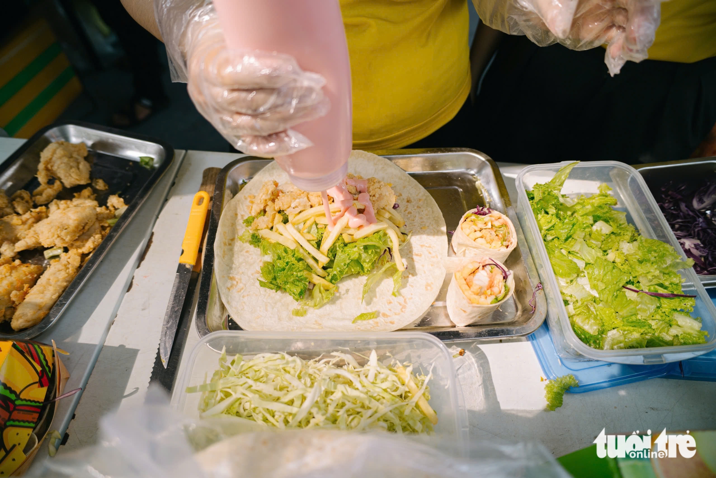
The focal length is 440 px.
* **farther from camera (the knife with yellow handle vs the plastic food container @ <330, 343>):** the knife with yellow handle
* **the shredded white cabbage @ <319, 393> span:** 0.206 m
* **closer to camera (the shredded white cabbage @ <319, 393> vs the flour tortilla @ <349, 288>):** the shredded white cabbage
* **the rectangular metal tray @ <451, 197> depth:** 0.559 m
